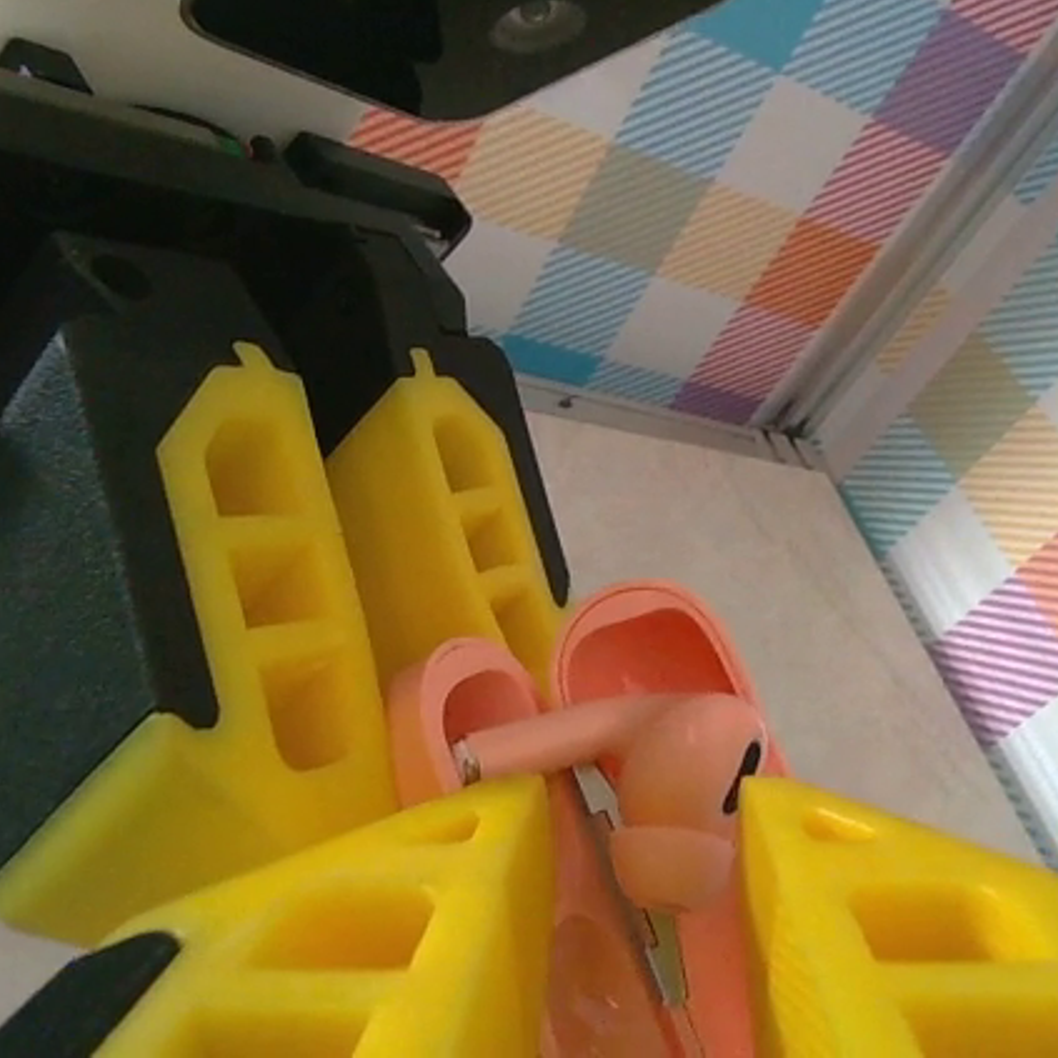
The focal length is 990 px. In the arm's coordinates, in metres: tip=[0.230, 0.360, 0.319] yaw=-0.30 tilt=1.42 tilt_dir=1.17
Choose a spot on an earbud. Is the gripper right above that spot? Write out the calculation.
Earbud: at (684, 769)
Spot straight below the gripper: (595, 875)
Error right in the picture ≈ 0.004 m
Error up in the picture ≈ 0.008 m
Picture right, in the arm's axes = (cos(yaw), sin(yaw)) = (cos(-0.30), sin(-0.30)) = (0.955, -0.296)
Picture up, in the arm's axes = (-sin(yaw), cos(yaw)) = (0.296, 0.955)
Move = error right × picture right + error up × picture up = 0.004 × (0.955, -0.296) + 0.008 × (0.296, 0.955) = (0.006, 0.006) m
Goal = tip + move = (0.230, 0.360) + (0.006, 0.006) = (0.236, 0.366) m
Length of the move = √(0.006² + 0.006²) = 0.008 m
Lined up (within 0.02 m)? 0.008 < 0.02, so yes
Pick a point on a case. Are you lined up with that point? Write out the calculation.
Case: at (664, 636)
Spot straight below the gripper: (595, 875)
Error right in the picture ≈ 0.003 m
Error up in the picture ≈ 0.027 m
Picture right, in the arm's axes = (cos(yaw), sin(yaw)) = (cos(-0.30), sin(-0.30)) = (0.955, -0.296)
Picture up, in the arm's axes = (-sin(yaw), cos(yaw)) = (0.296, 0.955)
Move = error right × picture right + error up × picture up = 0.003 × (0.955, -0.296) + 0.027 × (0.296, 0.955) = (0.011, 0.025) m
Goal = tip + move = (0.230, 0.360) + (0.011, 0.025) = (0.241, 0.385) m
Length of the move = √(0.011² + 0.025²) = 0.027 m
Lined up (within 0.02 m)? 0.027 ≥ 0.02, so no
